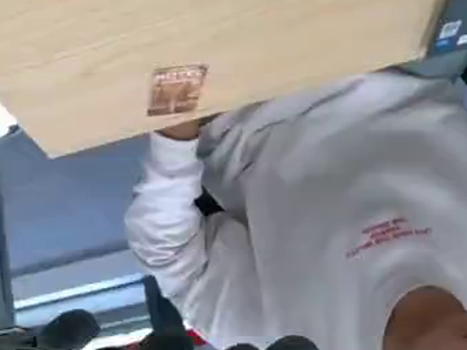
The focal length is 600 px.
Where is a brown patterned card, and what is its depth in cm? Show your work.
Position in the image: (178, 80)
Edges: (152, 90), (200, 90)
Apparent size = 200 - 152 = 48 px
Real size ~ 5.1 cm
Distance from the camera = focal length * real size / apparent size = 600 * 5.1 / 48 = 63.8 cm
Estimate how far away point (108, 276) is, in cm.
350.0
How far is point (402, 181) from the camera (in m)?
0.75
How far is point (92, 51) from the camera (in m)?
0.52
